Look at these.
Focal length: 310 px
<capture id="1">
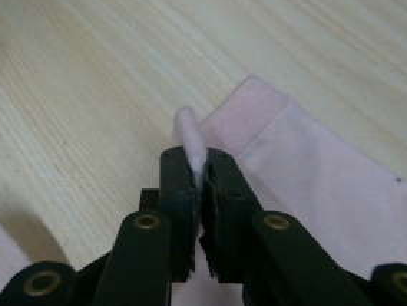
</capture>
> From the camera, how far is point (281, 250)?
2.5 inches
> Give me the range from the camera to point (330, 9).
5.5 inches
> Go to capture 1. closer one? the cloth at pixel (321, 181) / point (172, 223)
point (172, 223)
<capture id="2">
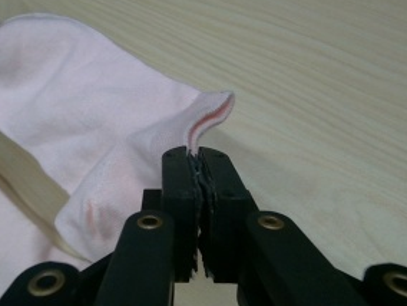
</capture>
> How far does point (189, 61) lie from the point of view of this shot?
10.0 inches
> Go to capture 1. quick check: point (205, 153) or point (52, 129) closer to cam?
point (205, 153)
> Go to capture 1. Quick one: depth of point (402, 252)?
4.6 inches
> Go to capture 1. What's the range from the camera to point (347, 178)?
4.8 inches
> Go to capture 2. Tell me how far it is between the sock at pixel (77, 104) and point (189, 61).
5.2 inches
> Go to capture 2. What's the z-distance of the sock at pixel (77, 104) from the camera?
5.7 inches
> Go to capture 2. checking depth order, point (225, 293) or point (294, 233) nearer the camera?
point (294, 233)
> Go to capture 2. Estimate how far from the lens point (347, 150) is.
8.4 inches
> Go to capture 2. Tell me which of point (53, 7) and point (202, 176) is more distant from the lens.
point (53, 7)
